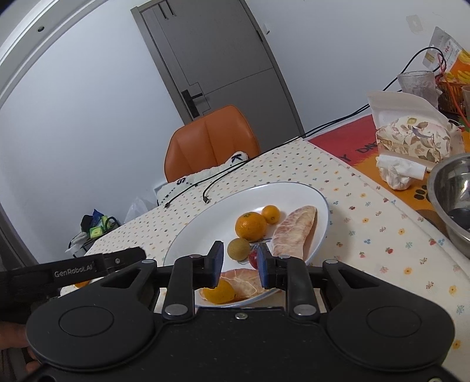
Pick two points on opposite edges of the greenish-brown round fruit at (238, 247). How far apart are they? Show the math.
Real size ≈ 2.6 cm
Opposite edges: (234, 259), (243, 238)
Size in pixels = √((243 - 234)² + (259 - 238)²) = 23 px
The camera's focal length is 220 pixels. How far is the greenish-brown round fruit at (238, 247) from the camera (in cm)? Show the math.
Depth = focal length · real size / size in pixels = 220 · 2.6 / 23 = 24.9 cm
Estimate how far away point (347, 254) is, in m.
0.20
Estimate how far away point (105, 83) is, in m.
1.39
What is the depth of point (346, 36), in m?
0.68
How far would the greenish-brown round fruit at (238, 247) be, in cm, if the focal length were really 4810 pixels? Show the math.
Depth = focal length · real size / size in pixels = 4810 · 2.6 / 23 = 543.7 cm
